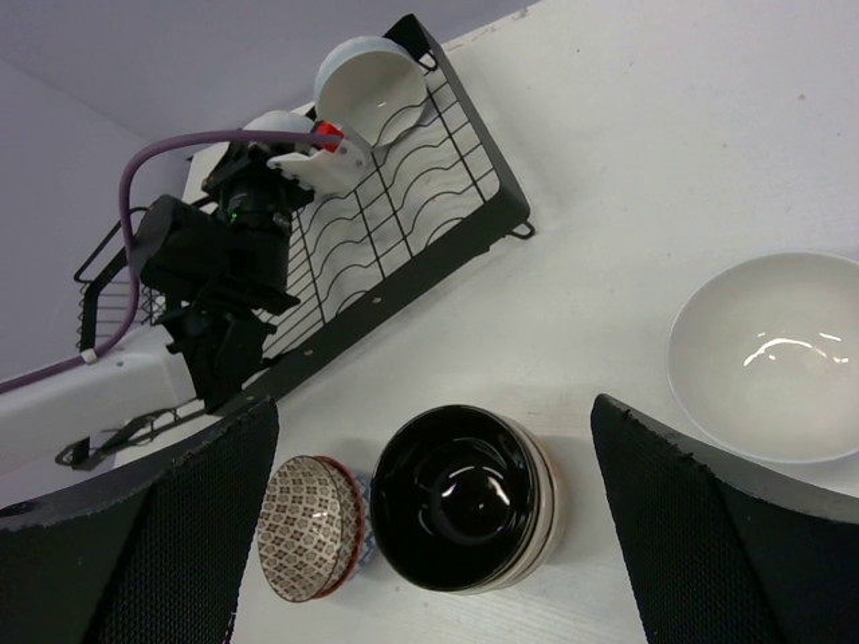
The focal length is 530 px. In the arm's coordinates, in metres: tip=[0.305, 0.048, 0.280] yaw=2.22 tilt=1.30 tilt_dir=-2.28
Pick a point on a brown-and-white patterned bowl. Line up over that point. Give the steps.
Brown-and-white patterned bowl: at (299, 526)
Where the gripper would land: (674, 469)
Error right in the image ~ -0.302 m
Error up in the image ~ -0.037 m
Image right, in the arm's axes = (cos(yaw), sin(yaw)) = (cos(2.22), sin(2.22)) = (-0.605, 0.797)
Image up, in the arm's axes = (-sin(yaw), cos(yaw)) = (-0.797, -0.605)
Move = error right * image right + error up * image up = -0.302 * (-0.605, 0.797) + (-0.037) * (-0.797, -0.605) = (0.212, -0.218) m
Target = tip + move = (0.305, 0.048) + (0.212, -0.218) = (0.517, -0.170) m
Distance to move = sqrt(0.212**2 + (-0.218)**2) = 0.304 m
Lined up before the move (within 0.02 m)? 0.304 >= 0.02, so no
